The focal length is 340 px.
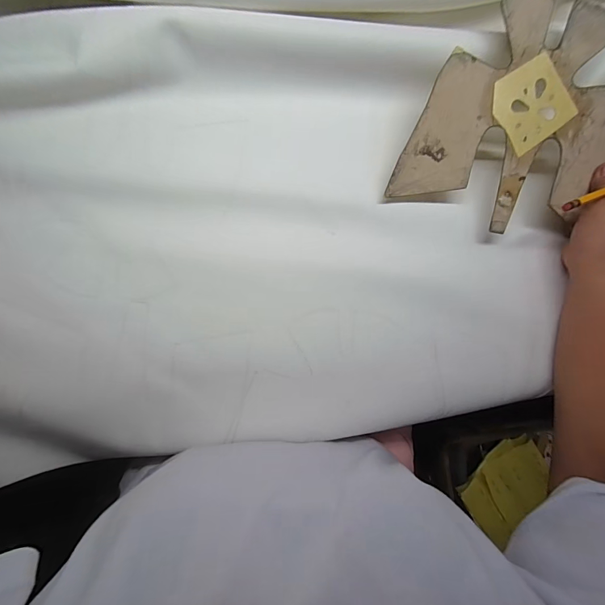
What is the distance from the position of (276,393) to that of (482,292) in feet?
0.807

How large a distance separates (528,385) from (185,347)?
36.7 centimetres

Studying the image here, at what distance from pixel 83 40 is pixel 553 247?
49.8 centimetres

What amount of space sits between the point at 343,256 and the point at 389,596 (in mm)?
268

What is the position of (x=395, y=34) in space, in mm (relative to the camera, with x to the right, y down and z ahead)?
(88, -254, 320)

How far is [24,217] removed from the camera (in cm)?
31.3

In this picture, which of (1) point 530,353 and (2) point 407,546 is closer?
(2) point 407,546

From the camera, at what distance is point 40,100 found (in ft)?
1.017

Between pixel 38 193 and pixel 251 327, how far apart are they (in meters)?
0.235

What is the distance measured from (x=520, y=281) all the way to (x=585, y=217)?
0.082 metres

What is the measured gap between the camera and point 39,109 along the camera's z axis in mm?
312

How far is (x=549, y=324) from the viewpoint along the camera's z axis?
14.35 inches

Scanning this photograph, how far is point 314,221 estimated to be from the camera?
1.160 feet

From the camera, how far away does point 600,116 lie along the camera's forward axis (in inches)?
13.03

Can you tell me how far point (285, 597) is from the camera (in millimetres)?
182

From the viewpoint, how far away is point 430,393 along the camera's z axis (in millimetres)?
354

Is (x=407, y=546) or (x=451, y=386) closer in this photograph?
(x=407, y=546)

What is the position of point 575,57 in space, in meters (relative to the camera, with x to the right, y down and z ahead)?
(0.255, -0.230, 0.316)

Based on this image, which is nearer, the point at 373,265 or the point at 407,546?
the point at 407,546

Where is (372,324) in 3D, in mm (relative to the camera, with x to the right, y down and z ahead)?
(73, 23, 351)

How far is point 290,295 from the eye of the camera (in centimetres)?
34.3
